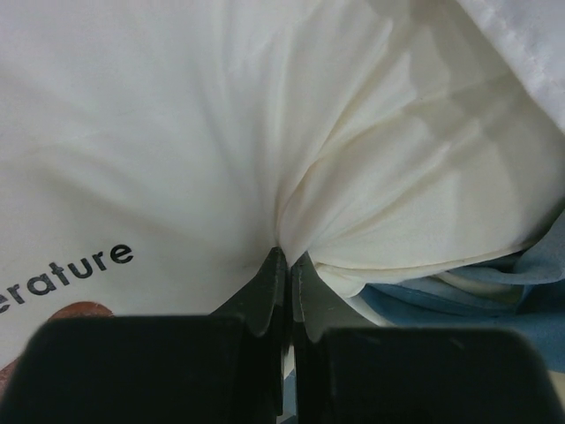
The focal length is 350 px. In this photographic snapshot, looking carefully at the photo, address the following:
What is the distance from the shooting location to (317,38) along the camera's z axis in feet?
0.457

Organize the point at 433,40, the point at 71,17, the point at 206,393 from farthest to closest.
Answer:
the point at 433,40 > the point at 71,17 > the point at 206,393

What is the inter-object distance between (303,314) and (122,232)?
10.4cm

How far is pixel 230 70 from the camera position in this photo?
0.445 ft

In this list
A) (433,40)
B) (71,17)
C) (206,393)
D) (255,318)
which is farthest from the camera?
(433,40)

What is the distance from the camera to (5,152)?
0.132 m

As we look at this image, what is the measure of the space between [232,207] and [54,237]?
0.076m

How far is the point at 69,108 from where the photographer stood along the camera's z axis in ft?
0.434

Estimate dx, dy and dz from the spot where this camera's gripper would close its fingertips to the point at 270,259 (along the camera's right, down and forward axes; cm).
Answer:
(-0.7, -0.2, -2.0)

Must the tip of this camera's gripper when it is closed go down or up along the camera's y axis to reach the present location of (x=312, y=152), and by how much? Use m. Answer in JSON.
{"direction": "up", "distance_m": 0.045}

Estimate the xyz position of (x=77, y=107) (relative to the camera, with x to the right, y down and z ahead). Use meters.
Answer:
(-0.082, -0.041, 0.133)

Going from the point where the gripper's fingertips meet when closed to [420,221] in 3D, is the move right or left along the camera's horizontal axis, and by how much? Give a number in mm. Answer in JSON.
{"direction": "right", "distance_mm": 63}

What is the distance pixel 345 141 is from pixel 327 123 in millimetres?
13

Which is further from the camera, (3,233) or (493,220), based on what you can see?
(493,220)

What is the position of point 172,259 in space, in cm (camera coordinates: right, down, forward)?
(-5.2, 2.1, 15.6)

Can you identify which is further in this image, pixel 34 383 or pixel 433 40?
pixel 433 40

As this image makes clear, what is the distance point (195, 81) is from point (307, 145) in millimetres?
52

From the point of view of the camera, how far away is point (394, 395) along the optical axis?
30 mm

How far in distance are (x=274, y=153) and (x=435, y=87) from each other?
0.079 metres

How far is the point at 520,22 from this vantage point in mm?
147

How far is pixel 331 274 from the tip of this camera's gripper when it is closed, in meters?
0.024

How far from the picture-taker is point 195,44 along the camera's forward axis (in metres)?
0.131

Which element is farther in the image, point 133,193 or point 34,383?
point 133,193

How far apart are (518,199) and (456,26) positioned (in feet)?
0.293

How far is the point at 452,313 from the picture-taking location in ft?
0.614

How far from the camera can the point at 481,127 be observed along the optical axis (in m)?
0.163

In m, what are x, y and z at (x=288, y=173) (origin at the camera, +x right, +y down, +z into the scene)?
(0.000, -0.017, 0.151)
